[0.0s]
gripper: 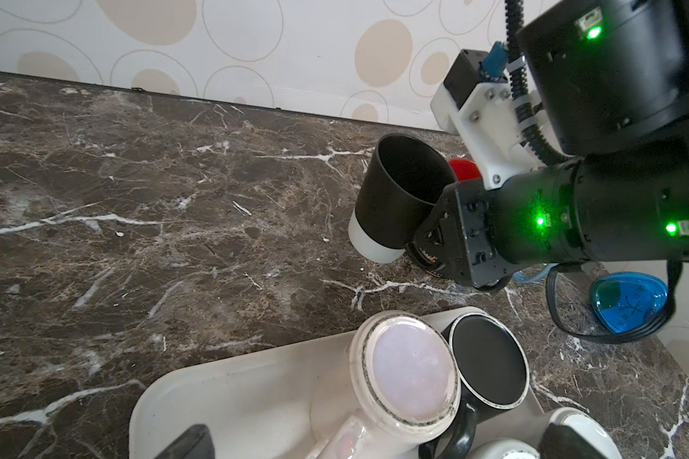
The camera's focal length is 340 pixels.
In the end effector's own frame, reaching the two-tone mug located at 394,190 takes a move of 0.016 m right, 0.005 m up and 0.223 m forward.
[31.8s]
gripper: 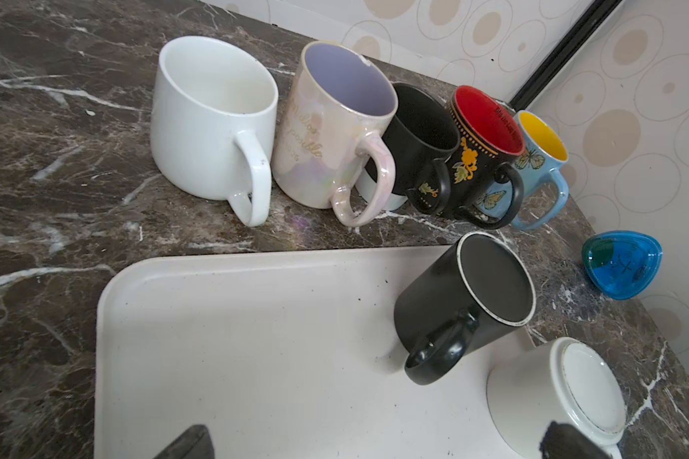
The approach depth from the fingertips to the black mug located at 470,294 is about 0.143 m.
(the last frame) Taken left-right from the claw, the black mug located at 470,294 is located 0.068 m right.
